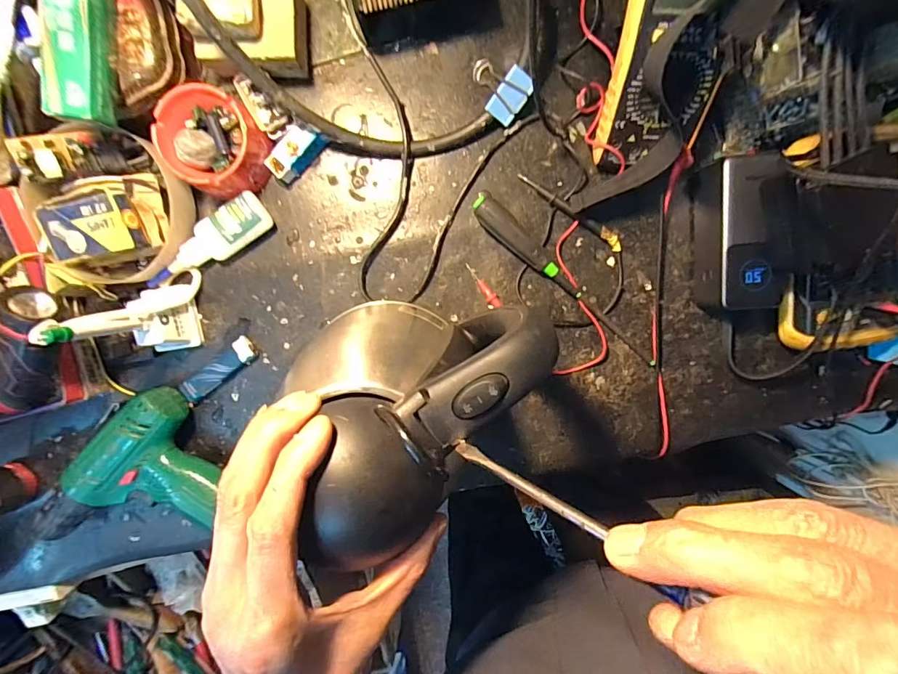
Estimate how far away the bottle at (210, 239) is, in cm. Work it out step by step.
Edge pixels: (149, 286), (263, 205)
Real span ≈ 13.2 cm
Apparent span = √((263 − 149)² + (286 − 205)²) = 140 px
Focal length ≈ 430 px
Depth = focal length × real span ÷ apparent span = 430 × 13.2 ÷ 140 = 40.5 cm
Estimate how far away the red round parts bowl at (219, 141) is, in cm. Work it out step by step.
Edge pixels: (151, 141), (271, 141)
Real span ≈ 10.6 cm
Apparent span = 271 − 151 = 120 px
Depth = focal length × real span ÷ apparent span = 430 × 10.6 ÷ 120 = 38.0 cm
